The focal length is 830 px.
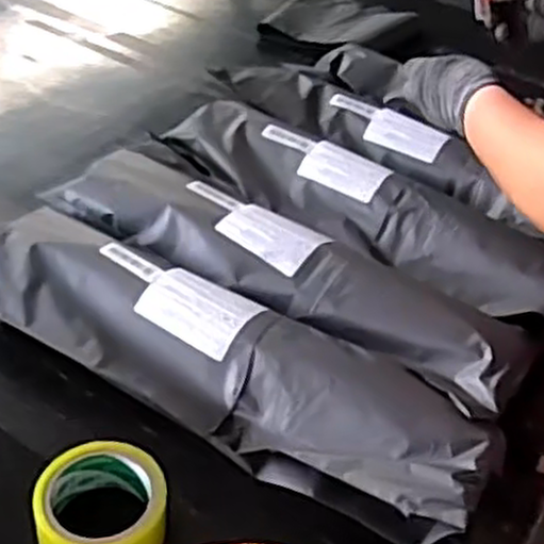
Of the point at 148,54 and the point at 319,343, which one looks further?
the point at 148,54

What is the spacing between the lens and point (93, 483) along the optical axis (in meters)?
0.68

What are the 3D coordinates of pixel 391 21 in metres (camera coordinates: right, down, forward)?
(0.206, -0.432, 1.412)

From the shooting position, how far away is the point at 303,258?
2.659 ft

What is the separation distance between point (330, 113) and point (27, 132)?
0.40 metres

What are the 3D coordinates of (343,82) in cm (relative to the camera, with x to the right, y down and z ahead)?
(9.9, -26.3, 113.5)

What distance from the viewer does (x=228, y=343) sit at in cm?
72.7

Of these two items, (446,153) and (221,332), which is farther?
(446,153)

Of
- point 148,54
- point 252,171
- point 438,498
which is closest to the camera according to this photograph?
point 438,498

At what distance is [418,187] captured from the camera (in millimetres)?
907

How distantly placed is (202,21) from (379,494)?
3.476 ft

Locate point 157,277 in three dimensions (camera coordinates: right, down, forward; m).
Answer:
(-0.106, 0.005, 0.766)

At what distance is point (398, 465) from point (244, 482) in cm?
13.0

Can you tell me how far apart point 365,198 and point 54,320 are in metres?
0.37

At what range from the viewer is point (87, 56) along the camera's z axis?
125.9 cm

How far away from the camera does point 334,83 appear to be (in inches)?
44.44

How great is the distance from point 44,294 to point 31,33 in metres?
0.68

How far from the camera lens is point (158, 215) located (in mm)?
859

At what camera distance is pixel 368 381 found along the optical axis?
27.21 inches

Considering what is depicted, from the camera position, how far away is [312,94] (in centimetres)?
108.0

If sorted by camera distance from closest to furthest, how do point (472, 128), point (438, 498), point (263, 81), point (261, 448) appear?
1. point (438, 498)
2. point (261, 448)
3. point (472, 128)
4. point (263, 81)

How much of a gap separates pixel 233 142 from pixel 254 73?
14.0 centimetres

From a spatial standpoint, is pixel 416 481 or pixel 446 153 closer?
pixel 416 481
